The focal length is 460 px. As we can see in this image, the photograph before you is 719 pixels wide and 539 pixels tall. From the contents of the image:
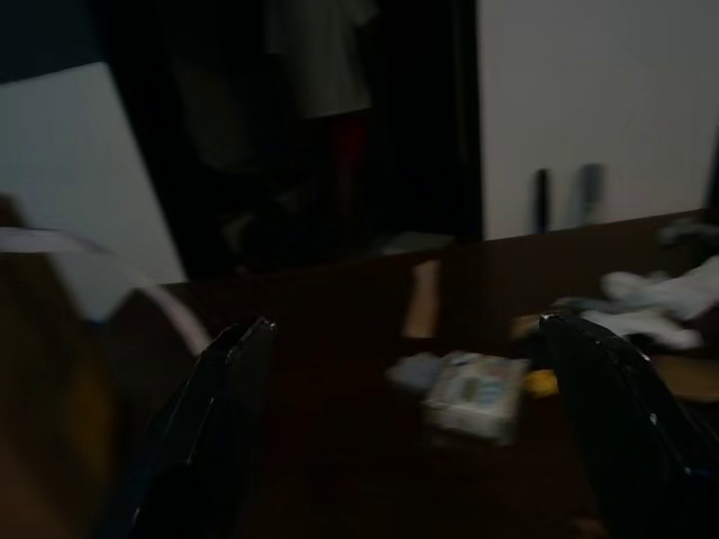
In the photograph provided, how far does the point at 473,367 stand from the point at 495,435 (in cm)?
6.1

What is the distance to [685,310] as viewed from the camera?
1.456 feet

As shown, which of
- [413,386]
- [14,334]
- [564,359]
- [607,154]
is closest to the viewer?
[564,359]

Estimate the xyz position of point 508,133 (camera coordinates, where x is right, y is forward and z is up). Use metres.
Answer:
(0.254, 0.818, 0.240)

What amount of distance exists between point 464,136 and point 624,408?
844mm

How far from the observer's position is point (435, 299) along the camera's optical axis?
1.764 ft

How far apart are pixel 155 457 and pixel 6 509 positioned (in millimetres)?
261

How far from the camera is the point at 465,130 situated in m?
0.850

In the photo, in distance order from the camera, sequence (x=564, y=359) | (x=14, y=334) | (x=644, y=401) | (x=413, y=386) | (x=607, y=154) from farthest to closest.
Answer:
1. (x=607, y=154)
2. (x=413, y=386)
3. (x=14, y=334)
4. (x=564, y=359)
5. (x=644, y=401)

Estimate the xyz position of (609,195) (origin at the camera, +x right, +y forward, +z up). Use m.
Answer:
(0.427, 0.801, 0.125)

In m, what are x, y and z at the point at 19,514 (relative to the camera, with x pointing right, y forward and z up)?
(-0.188, 0.244, -0.134)

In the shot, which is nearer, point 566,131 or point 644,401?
point 644,401

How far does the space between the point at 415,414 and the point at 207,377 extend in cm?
33.0

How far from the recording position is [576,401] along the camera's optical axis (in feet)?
0.297

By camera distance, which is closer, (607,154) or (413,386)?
(413,386)

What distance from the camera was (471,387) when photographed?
372 mm

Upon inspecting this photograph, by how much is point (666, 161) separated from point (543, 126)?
204 millimetres

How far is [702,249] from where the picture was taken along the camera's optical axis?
54.3cm

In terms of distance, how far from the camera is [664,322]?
0.366 metres

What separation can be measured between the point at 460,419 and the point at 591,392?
11.59 inches

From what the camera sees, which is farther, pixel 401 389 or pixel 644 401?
pixel 401 389

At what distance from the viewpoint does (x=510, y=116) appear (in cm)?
80.6

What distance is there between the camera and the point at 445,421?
369 millimetres
